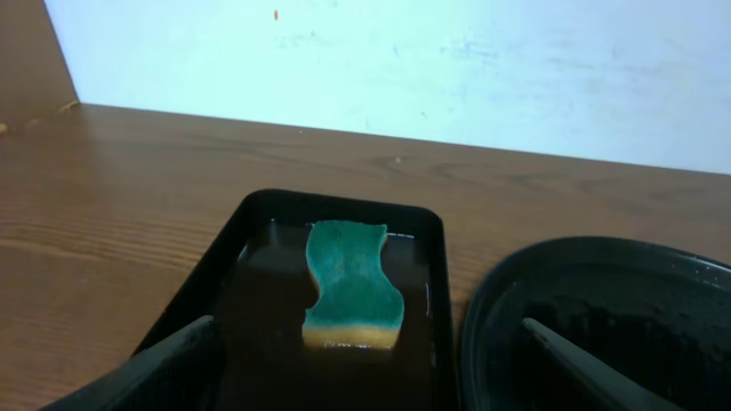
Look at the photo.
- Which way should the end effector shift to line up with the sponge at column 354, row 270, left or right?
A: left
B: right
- A: left
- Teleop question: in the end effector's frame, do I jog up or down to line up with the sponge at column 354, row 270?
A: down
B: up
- A: down
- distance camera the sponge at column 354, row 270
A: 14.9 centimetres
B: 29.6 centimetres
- B: 29.6 centimetres
